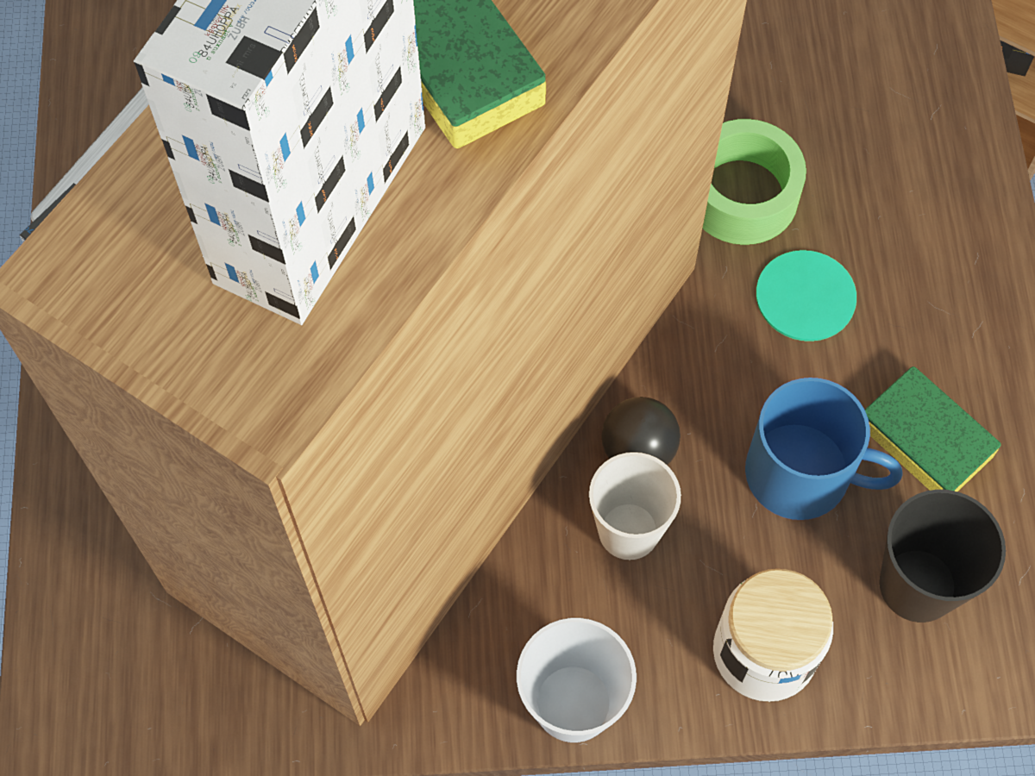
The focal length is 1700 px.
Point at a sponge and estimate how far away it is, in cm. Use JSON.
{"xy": [473, 68], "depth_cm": 94.8}
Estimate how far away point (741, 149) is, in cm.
157.2
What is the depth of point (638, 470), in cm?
139.2
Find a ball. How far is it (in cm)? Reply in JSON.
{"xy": [641, 429], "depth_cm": 140.5}
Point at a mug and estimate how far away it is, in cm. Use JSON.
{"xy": [812, 445], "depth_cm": 146.6}
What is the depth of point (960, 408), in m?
1.454
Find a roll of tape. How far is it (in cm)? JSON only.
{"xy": [772, 157], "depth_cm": 156.3}
